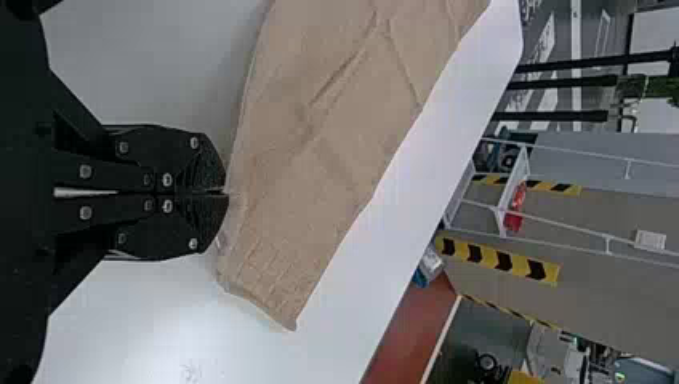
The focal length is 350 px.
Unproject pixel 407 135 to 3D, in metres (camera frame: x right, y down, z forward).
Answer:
(0.105, -0.092, 0.579)

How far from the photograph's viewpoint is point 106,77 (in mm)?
274

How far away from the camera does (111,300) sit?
0.937 feet

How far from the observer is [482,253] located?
7.524 feet

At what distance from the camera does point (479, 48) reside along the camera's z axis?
74.5 centimetres

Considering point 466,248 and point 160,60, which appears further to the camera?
point 466,248

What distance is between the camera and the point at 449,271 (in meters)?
2.696

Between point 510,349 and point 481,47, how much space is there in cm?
515.4

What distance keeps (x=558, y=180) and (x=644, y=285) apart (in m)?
0.898

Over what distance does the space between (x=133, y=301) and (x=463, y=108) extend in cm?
66.5

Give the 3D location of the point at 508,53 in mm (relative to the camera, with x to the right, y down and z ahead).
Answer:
(417, -350, 881)

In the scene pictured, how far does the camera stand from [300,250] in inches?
16.98

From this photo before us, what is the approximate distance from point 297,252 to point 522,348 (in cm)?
623.2

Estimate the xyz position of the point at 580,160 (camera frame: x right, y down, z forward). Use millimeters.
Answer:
(1703, -216, 2492)

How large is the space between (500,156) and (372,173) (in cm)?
258.3

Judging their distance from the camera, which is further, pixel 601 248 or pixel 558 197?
pixel 558 197

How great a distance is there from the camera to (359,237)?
52.0 centimetres

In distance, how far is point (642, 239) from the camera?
6.280ft

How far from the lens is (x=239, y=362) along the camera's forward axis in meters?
0.389

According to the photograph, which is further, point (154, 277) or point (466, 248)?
point (466, 248)

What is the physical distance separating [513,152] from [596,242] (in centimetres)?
96.4

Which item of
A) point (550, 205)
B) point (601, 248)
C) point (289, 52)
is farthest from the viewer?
point (550, 205)

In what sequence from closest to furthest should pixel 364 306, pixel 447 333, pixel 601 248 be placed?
pixel 364 306
pixel 601 248
pixel 447 333
